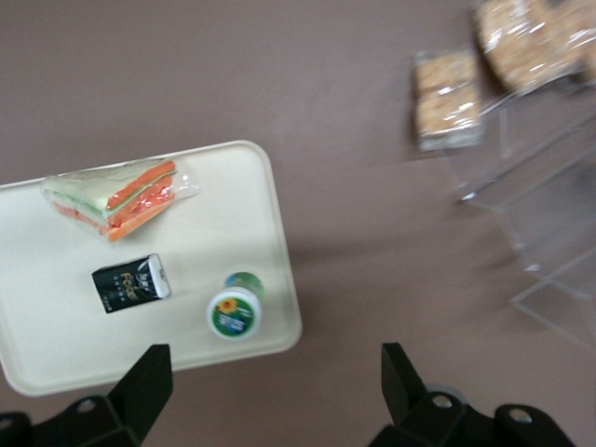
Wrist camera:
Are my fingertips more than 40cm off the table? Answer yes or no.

no

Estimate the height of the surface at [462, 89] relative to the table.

3.7cm

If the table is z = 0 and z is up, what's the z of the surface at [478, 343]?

0.0cm

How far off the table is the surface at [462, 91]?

3.8cm

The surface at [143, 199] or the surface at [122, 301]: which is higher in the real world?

the surface at [143, 199]

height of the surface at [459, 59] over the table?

2.4cm

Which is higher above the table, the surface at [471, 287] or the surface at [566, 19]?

the surface at [566, 19]

